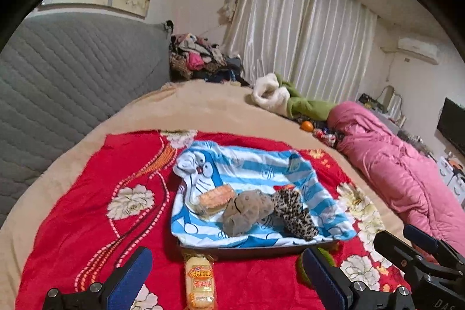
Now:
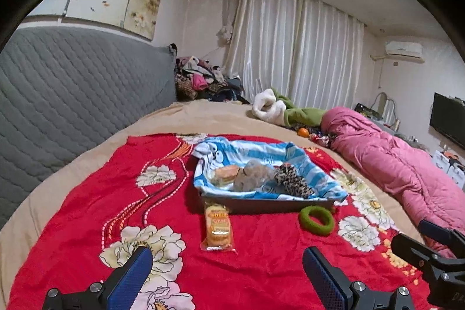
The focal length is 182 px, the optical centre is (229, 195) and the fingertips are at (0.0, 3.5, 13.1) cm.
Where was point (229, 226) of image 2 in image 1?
[213, 288]
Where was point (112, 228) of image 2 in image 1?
[84, 284]
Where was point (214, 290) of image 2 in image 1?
out of view
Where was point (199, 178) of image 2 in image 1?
[178, 217]
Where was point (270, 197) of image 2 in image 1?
[265, 244]
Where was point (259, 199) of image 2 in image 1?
[251, 248]
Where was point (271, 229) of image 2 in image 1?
[263, 285]
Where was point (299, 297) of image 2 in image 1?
out of view
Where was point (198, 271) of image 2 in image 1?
out of view
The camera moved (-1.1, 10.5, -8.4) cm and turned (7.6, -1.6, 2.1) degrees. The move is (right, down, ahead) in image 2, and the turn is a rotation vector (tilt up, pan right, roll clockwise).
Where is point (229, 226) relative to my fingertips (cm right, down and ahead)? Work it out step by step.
In image 1: (213, 288)
Lens distortion: too large to triangulate
Depth by eye ≈ 27.9 cm
Right of the camera = (x − centre x) × depth ÷ focal length = (229 − 229) × 27.9 ÷ 182 = 0.0 cm
Down from the camera = (y − centre y) × depth ÷ focal length = (226 − 195) × 27.9 ÷ 182 = 4.8 cm
From the fingertips = (right, down, depth) − fingertips = (0.0, 4.8, 27.9) − (0.0, 3.5, 13.1) = (0.0, 1.3, 14.8) cm
If I closed now, would that point be between the fingertips? no
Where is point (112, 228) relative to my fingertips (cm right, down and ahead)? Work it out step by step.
In image 1: (84, 284)
Lens distortion: too large to triangulate
Depth by eye ≈ 24.4 cm
Right of the camera ≈ -18.7 cm
Down from the camera ≈ 5.2 cm
From the fingertips = (right, down, depth) − fingertips = (-18.7, 5.2, 24.4) − (0.0, 3.5, 13.1) = (-18.7, 1.7, 11.3) cm
If I closed now, would that point be between the fingertips? no
